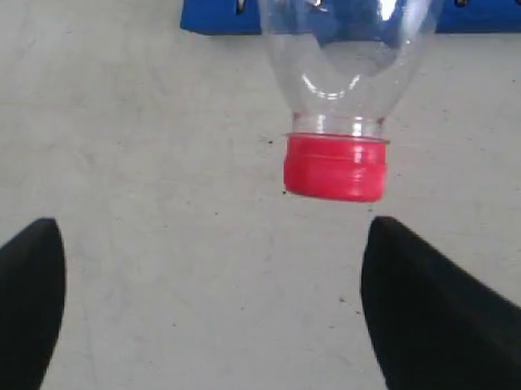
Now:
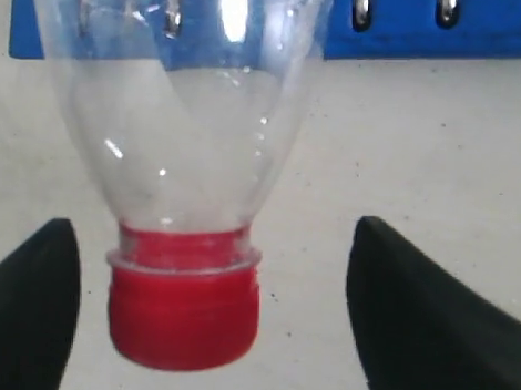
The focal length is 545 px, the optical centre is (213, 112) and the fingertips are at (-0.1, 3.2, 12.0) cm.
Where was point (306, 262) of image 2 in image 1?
[400, 183]
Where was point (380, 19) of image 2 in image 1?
out of view
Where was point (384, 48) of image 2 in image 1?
[477, 18]
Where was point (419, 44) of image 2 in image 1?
[502, 15]
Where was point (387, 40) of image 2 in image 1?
[480, 13]
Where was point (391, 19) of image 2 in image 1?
out of view
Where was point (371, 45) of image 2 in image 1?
[469, 17]
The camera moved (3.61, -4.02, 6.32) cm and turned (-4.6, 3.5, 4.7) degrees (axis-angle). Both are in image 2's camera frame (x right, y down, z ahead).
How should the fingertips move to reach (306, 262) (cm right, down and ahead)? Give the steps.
Same point in image 1: (400, 183)
Lens distortion: small
Corrected for the turn = (400, 183) rotated by (4.6, -3.5, -4.7) degrees = (366, 124)
Parallax in y = 124 - 262 = -138 px
Pixels from centre = 124 - 112 = 12 px
Depth = (focal length * move down - pixels from centre * move ahead) / parallax = (545 * (-4.02) - 12 * 6.32) / (-138) = (-2190.9 - 75.84) / (-138) = -2266.74 / (-138) = 16.4 cm
Right of the camera = (x - centre x) * depth / focal length = (306 - 213) * 16.4 / 545 = 2.8 cm
Down from the camera = (y - centre y) * depth / focal length = (262 - 112) * 16.4 / 545 = 4.5 cm
From the fingertips = (right, down, depth) - fingertips = (2.8, 4.5, 16.4) - (-0.1, 3.2, 12.0) = (2.9, 1.3, 4.4) cm
Between the fingers? no
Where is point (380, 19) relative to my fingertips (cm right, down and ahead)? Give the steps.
Same point in image 1: out of view, so can't triangulate
Depth ~ 13.2 cm
Right of the camera = (x - centre x) * depth / focal length = (380 - 213) * 13.2 / 545 = 4.0 cm
Down from the camera = (y - centre y) * depth / focal length = (19 - 112) * 13.2 / 545 = -2.3 cm
From the fingertips = (right, down, depth) - fingertips = (4.0, -2.3, 13.2) - (-0.1, 3.2, 12.0) = (4.1, -5.5, 1.2) cm
Between the fingers? no
